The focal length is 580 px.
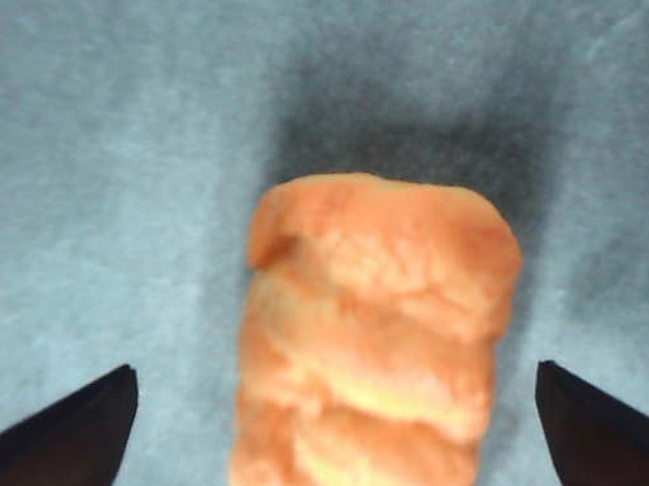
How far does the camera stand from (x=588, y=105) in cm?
13.1

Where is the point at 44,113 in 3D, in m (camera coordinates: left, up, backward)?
(0.074, 0.035, -0.158)

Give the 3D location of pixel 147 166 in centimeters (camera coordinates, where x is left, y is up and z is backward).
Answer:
(4.7, 2.0, -15.5)

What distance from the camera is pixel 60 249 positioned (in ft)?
0.543

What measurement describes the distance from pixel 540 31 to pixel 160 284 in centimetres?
11.5

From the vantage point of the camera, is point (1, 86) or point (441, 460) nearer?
point (441, 460)

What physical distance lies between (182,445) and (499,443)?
0.292 feet

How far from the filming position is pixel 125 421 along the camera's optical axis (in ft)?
0.389

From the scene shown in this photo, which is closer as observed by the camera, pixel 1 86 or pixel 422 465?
pixel 422 465

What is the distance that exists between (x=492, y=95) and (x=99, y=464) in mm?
112

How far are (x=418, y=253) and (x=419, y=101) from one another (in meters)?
0.048

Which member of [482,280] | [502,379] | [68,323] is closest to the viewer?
[482,280]

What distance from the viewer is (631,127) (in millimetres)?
131

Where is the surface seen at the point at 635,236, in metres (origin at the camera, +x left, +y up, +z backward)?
(-0.072, 0.002, -0.135)

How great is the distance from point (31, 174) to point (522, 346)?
0.138 m

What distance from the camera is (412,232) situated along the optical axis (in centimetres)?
10.8

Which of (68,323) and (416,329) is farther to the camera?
(68,323)

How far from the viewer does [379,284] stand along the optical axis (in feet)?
0.361

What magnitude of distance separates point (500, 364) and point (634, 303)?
1.37 inches

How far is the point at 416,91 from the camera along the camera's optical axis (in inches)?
5.44

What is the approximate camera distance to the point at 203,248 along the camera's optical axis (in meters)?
0.157

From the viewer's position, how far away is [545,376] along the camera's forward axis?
116 mm

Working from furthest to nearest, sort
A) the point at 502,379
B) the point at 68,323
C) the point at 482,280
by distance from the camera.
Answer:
the point at 68,323
the point at 502,379
the point at 482,280
